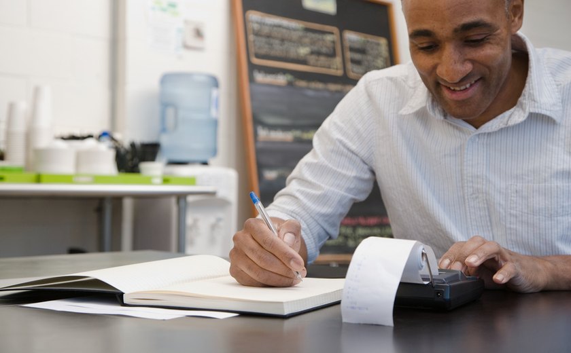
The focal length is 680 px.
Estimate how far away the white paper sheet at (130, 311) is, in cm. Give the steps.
Edge pixels: (43, 301), (229, 318)
Real size ≈ 21.1 cm
Size in the image = √((229 - 43)² + (318 - 301)²) = 187 px
Distance from the camera = focal length · real size / size in the image = 680 · 21.1 / 187 = 76.7 cm
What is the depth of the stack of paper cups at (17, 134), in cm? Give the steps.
Edge pixels: (18, 101), (14, 165)
Real size ≈ 25.6 cm
Size in the image = √((18 - 14)² + (165 - 101)²) = 64 px
Distance from the camera = focal length · real size / size in the image = 680 · 25.6 / 64 = 272.0 cm
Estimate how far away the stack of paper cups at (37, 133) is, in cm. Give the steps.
Edge pixels: (42, 85), (32, 170)
Real size ≈ 34.0 cm
Size in the image = √((42 - 32)² + (170 - 85)²) = 86 px
Distance from the camera = focal length · real size / size in the image = 680 · 34.0 / 86 = 268.8 cm
